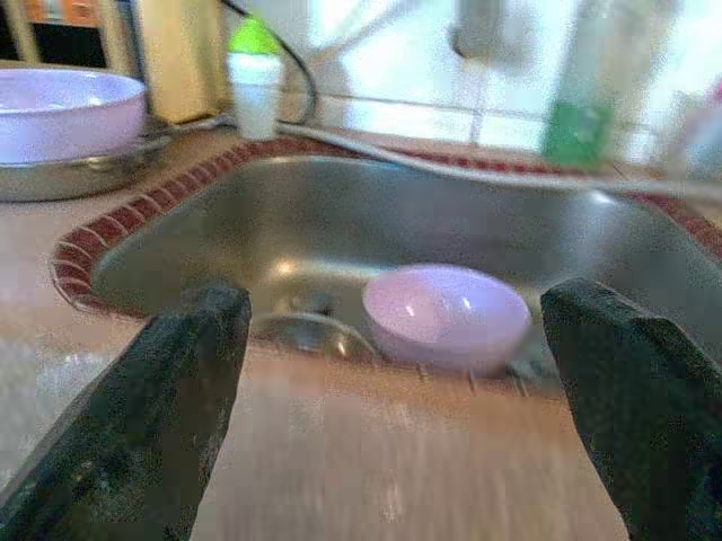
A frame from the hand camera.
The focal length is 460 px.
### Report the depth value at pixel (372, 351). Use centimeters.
39.1 centimeters, roughly.

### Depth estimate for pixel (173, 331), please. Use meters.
It's 0.069 meters away.

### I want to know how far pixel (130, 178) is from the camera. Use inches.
Its depth is about 13.0 inches.

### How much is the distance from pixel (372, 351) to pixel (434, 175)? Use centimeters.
I get 19.5 centimeters.

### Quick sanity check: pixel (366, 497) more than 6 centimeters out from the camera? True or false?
True.

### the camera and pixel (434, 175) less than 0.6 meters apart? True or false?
True.

